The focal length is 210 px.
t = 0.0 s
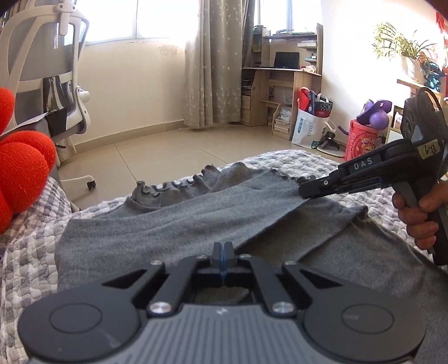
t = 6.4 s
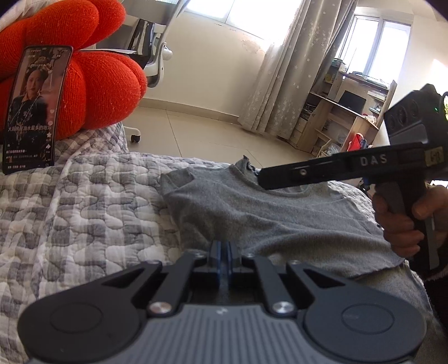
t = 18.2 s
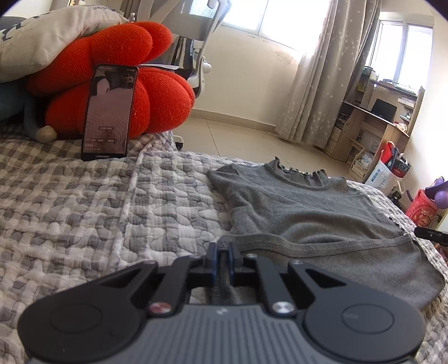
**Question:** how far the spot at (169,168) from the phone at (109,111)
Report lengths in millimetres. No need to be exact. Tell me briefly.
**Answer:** It's about 137 mm.

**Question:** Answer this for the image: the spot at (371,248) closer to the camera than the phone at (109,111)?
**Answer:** Yes

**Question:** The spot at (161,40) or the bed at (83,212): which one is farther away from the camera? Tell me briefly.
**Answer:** The spot at (161,40) lies farther out.

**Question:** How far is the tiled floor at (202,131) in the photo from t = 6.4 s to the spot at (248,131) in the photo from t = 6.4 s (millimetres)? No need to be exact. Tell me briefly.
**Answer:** The distance is about 674 mm.

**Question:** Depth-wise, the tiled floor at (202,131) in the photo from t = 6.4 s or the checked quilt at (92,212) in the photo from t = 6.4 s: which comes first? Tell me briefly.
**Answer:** The checked quilt is nearer.

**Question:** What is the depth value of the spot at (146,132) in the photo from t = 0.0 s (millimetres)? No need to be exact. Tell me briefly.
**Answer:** 2020 mm or so.

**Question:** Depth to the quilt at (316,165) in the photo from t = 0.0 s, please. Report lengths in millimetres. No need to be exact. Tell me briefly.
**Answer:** Around 400 mm.

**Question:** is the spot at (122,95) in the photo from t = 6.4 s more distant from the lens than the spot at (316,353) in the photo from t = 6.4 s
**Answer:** Yes

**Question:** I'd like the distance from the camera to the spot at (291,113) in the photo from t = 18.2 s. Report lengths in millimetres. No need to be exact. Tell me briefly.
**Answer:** 1998 mm, roughly.

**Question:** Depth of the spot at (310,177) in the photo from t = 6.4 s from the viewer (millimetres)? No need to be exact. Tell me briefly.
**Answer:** The depth is 153 mm.

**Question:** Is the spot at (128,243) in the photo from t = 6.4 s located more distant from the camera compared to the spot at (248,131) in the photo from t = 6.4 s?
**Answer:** No

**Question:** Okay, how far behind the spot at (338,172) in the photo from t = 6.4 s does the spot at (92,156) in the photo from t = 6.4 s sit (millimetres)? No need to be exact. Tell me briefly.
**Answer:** 69 mm.

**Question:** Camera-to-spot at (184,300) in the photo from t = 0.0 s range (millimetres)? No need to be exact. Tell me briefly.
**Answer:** Roughly 67 mm from the viewpoint.

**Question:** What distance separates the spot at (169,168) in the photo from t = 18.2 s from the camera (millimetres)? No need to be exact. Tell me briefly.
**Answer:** Estimated at 285 mm.

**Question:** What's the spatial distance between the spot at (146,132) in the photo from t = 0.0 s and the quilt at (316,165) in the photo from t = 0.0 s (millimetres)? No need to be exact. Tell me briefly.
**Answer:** About 1990 mm, straight-line.

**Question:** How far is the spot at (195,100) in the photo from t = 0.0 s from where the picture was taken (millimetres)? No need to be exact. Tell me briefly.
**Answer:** About 1944 mm from the camera.

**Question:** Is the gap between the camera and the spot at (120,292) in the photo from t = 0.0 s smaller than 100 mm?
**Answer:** Yes

